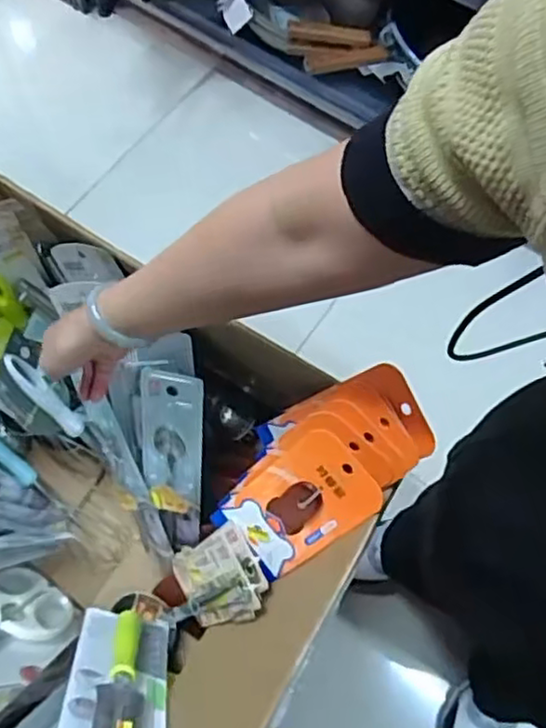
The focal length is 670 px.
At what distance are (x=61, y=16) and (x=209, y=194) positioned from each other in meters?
0.628

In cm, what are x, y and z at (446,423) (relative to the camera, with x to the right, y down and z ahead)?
(18.6, 5.6, 73.6)

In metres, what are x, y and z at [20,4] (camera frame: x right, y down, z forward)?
(-0.654, -0.944, 1.624)

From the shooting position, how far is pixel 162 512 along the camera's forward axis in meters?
0.740

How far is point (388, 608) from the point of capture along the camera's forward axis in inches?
48.66

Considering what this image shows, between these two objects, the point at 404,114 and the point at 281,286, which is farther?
the point at 281,286

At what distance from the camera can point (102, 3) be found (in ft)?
4.185

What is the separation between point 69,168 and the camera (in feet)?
4.970

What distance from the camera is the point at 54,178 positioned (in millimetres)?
1519

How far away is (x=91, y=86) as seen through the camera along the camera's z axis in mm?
1490

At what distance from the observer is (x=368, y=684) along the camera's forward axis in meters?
1.311

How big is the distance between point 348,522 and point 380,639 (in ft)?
2.540

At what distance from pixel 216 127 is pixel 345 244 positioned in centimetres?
125.4

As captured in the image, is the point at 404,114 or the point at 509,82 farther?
the point at 404,114

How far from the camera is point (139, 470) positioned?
2.345ft

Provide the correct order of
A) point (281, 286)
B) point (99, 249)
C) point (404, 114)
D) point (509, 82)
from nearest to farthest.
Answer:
point (509, 82), point (404, 114), point (281, 286), point (99, 249)

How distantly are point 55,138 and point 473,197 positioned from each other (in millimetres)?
1411

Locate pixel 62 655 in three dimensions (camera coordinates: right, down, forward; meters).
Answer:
(-0.213, 0.286, 0.711)

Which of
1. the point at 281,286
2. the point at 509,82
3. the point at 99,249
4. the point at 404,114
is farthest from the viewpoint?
the point at 99,249

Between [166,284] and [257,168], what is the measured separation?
1193mm

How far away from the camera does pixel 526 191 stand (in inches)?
9.36

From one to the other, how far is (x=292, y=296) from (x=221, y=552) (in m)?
0.275
